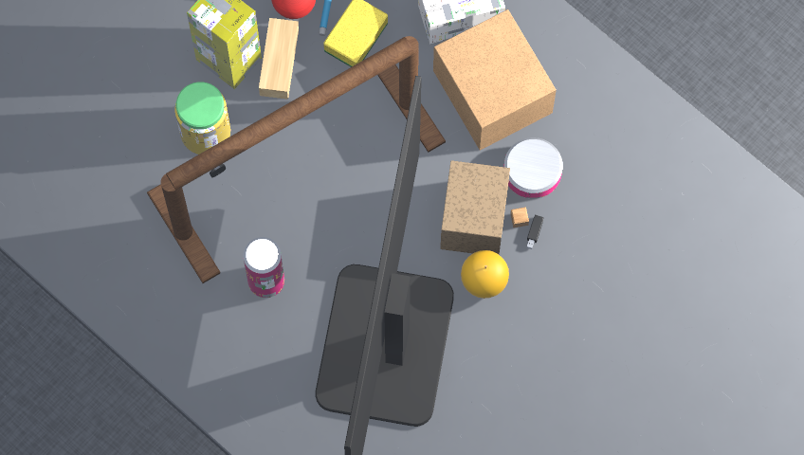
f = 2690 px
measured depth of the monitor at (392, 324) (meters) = 3.6
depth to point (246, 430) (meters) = 3.8
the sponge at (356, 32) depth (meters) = 4.0
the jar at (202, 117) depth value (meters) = 3.8
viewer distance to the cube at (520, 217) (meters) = 3.9
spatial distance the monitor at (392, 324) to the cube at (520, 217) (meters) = 0.3
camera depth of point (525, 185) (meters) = 3.9
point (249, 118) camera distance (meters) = 4.0
